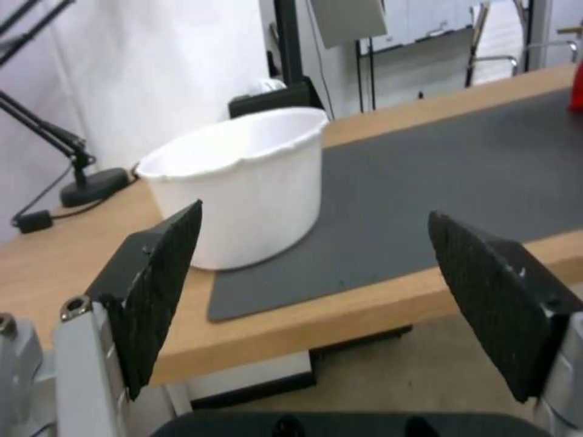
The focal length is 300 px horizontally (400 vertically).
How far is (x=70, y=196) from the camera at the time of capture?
66.4cm

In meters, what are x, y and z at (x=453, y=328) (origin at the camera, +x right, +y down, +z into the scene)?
(0.696, 0.352, 1.263)

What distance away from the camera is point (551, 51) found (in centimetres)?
291.8

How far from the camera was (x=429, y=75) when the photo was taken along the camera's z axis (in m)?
3.141

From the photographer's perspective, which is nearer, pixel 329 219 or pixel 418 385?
pixel 329 219

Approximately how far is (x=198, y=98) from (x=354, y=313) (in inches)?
29.02

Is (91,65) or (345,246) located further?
(91,65)

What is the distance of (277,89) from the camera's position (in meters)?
0.751

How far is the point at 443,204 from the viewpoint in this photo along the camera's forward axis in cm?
35.2

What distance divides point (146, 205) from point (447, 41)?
134.18 inches

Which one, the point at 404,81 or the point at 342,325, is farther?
the point at 404,81

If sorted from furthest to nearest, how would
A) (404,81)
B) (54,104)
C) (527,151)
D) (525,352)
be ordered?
(404,81)
(54,104)
(527,151)
(525,352)

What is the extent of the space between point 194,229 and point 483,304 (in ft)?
0.350

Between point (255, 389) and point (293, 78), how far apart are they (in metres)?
0.903

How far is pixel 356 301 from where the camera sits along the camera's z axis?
257 millimetres

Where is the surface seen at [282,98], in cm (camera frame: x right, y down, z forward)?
(-2.3, -22.2, 72.6)

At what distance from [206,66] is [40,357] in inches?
32.71

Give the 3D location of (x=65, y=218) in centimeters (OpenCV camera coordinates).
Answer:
(-47.3, -0.1, 60.7)

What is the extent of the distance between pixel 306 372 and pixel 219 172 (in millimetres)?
1043

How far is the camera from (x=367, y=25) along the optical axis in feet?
5.953

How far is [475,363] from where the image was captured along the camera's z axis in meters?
1.124

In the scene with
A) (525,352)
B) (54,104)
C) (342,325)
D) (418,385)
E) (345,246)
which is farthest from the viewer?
(418,385)

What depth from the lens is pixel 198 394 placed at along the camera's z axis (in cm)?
119.2
